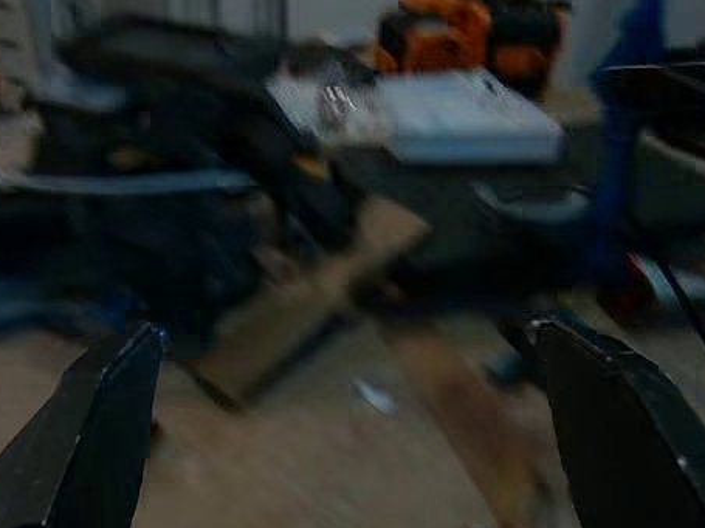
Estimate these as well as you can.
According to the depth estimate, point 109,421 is 7.9 cm from the camera.
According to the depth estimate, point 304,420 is 29.2 cm from the camera.
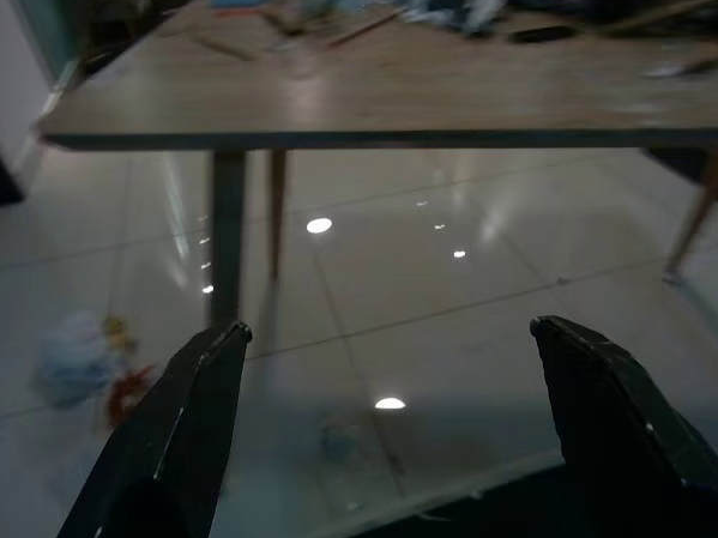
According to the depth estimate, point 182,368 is 8.4 cm from the camera.
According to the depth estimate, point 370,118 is 43.0 cm from the camera.
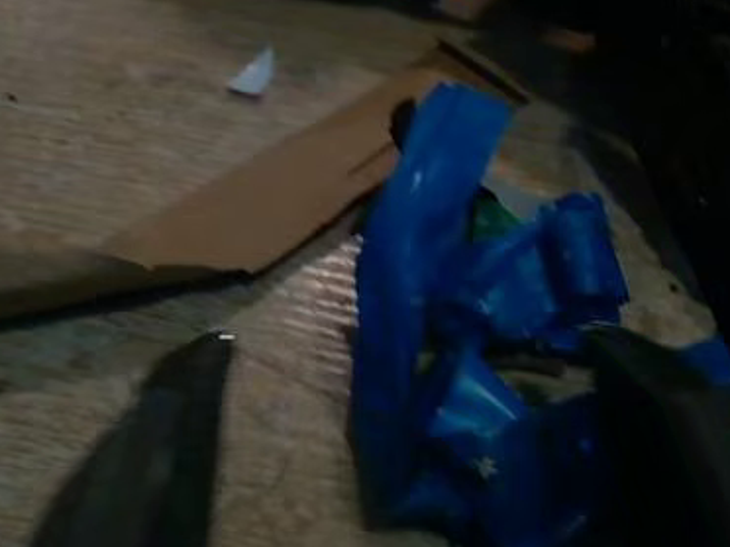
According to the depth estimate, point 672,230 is 15.9 cm from the camera.
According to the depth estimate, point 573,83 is 19.5 cm from the camera.
